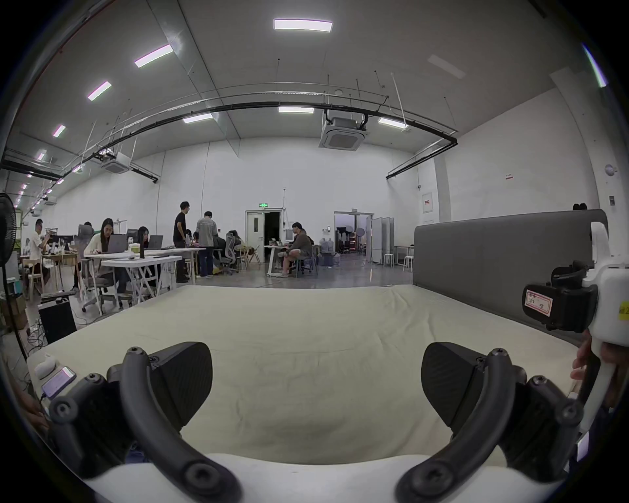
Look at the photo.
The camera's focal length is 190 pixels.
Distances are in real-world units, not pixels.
how far away is the spot at pixel [233, 119] from the spot at pixel [263, 136]
Answer in a sentence.
=> They're about 162 centimetres apart.
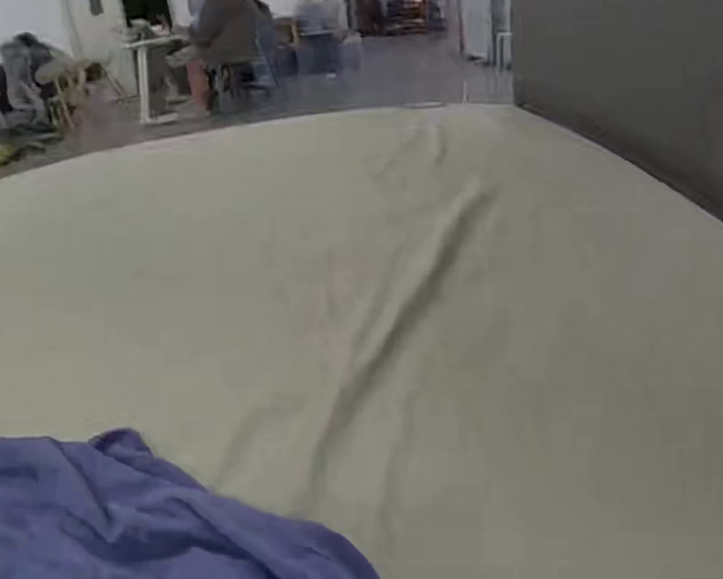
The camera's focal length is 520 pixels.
how far away is the spot at pixel [63, 105] from the spot at pixel [340, 401]
Answer in a sentence.
=> They're about 547 centimetres apart.
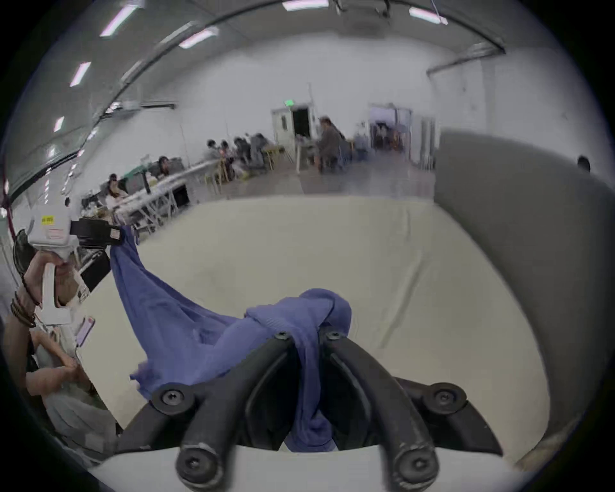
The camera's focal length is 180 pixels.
how far away is the spot at pixel [351, 88] from the spot at pixel [165, 169]
Answer in a sentence.
=> They're about 622 centimetres apart.
